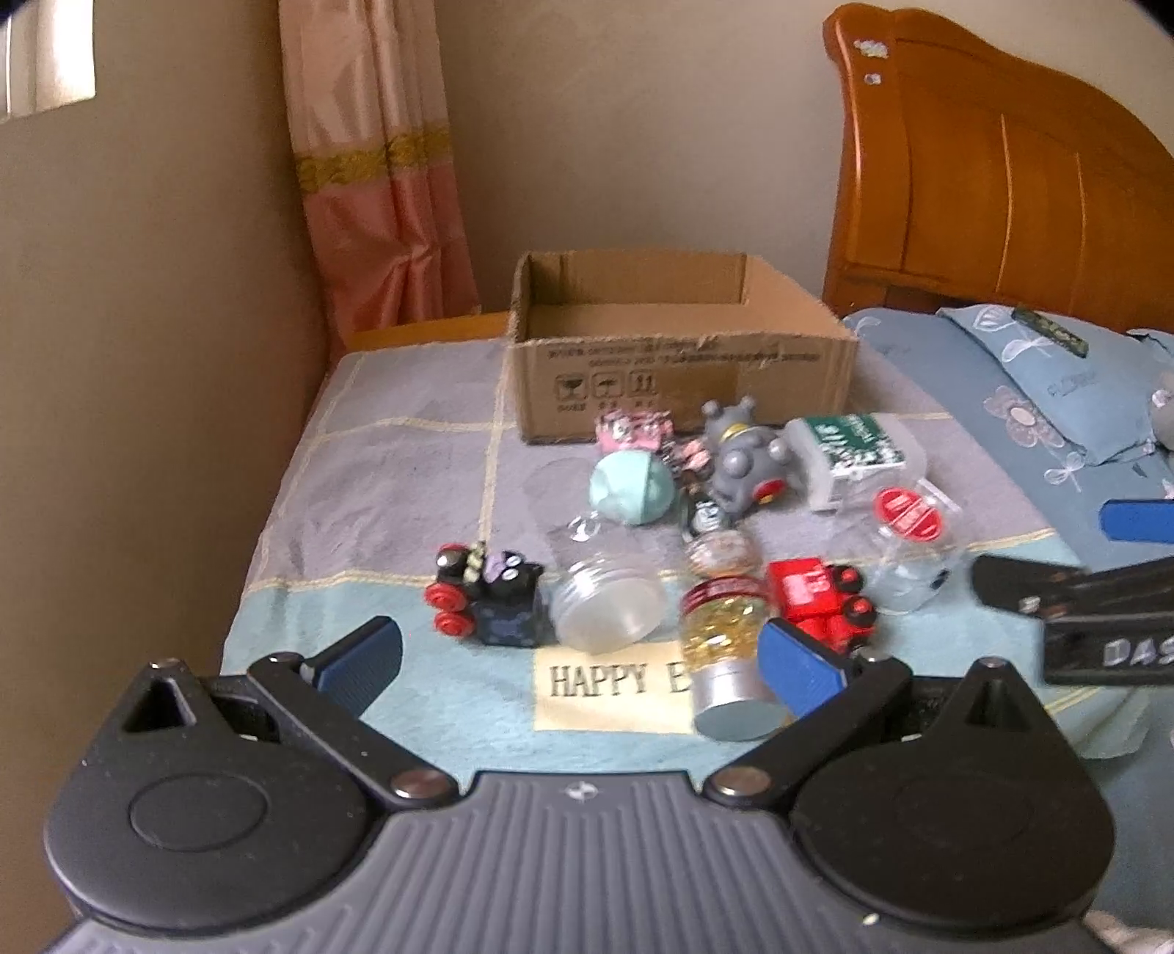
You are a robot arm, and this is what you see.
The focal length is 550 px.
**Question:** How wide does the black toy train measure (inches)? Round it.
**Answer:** 2 inches

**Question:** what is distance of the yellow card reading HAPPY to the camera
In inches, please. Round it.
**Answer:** 9 inches

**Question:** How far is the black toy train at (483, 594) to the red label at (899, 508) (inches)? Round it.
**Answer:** 9 inches

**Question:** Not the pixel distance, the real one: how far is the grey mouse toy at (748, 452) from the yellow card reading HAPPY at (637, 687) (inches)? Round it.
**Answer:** 6 inches

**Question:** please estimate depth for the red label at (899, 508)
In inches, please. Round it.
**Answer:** 11 inches

